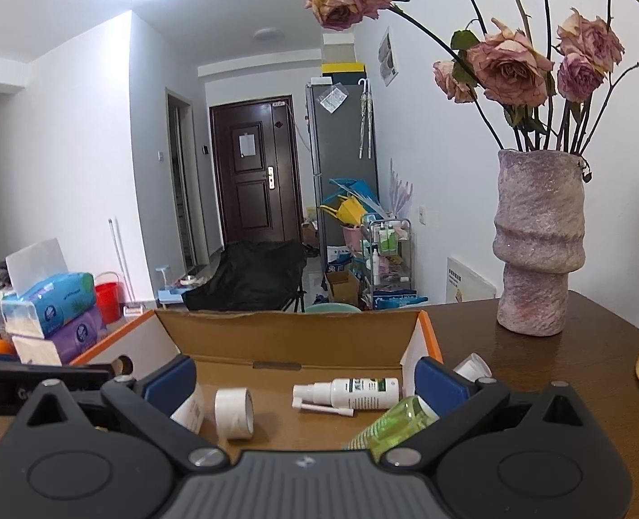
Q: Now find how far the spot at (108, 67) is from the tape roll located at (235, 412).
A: 310 centimeters
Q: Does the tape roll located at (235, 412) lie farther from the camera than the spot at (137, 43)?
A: no
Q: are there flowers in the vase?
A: yes, there are dusty pink flowers in it.
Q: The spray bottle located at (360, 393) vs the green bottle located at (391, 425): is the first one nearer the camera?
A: no
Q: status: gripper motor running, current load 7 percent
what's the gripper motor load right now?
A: 7 percent
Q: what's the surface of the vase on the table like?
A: it looks rough and mottled, with thick rounded ridges around the middle.
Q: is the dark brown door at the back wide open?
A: no, the brown door is shut.
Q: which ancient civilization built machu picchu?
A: the inca built machu picchu in the 15th century.
